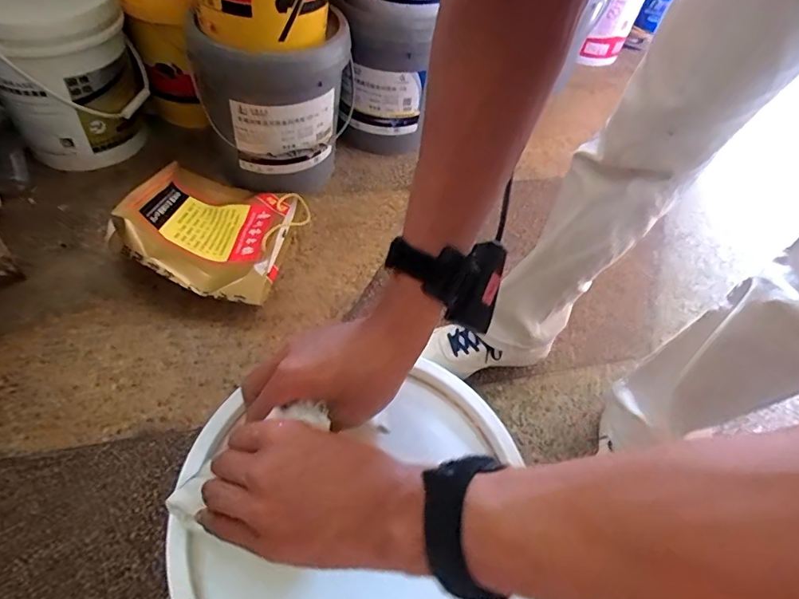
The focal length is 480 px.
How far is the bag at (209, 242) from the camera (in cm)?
88.9
